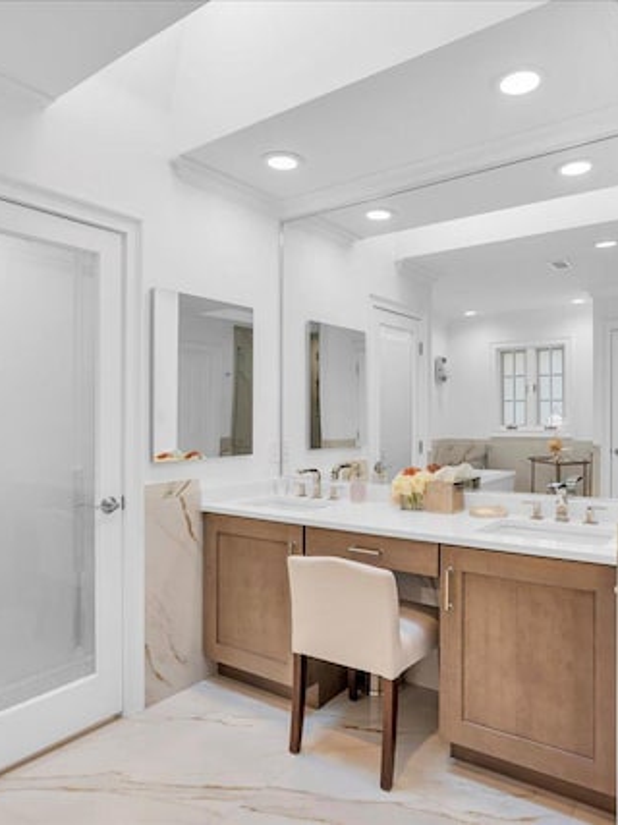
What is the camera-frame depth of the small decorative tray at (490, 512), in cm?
247.9
